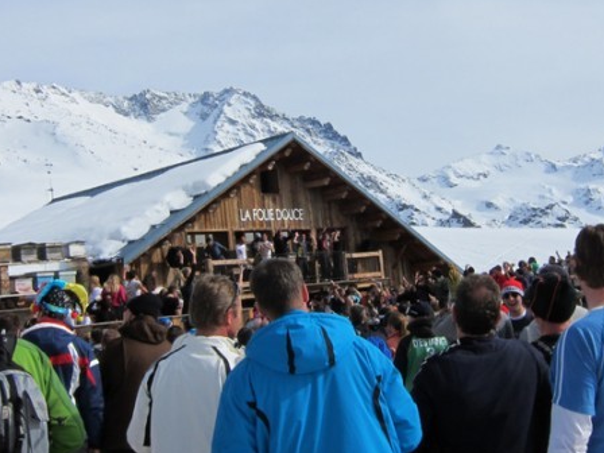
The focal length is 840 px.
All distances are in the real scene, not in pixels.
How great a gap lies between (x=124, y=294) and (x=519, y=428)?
1186 centimetres

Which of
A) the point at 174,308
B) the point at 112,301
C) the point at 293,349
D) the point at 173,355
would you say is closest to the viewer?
the point at 293,349

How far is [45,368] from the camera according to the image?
147 inches

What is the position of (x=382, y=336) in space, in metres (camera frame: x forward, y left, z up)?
(8.15, -0.77, -1.06)

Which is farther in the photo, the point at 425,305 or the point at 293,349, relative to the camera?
the point at 425,305

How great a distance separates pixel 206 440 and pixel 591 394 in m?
1.86

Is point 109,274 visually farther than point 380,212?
No

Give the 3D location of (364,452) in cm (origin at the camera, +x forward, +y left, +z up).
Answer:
(291, -21, -77)

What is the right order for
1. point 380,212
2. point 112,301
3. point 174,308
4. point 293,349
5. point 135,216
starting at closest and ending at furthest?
point 293,349 < point 174,308 < point 112,301 < point 135,216 < point 380,212

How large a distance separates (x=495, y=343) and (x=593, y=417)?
2.00 ft

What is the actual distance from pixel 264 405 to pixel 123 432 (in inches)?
130

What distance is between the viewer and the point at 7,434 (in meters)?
3.28

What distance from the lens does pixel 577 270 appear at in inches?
137

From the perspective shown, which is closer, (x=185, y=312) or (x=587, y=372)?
(x=587, y=372)

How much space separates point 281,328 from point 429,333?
11.2 ft

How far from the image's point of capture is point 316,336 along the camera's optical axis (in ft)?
9.63

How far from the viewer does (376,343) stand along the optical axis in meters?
7.06

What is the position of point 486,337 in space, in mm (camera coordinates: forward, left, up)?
(3805, -830, -500)

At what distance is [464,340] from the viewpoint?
3821 mm

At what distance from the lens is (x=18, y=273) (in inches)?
636

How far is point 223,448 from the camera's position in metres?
2.92

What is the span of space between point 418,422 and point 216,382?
4.28 feet

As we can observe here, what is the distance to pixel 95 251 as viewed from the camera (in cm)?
1707
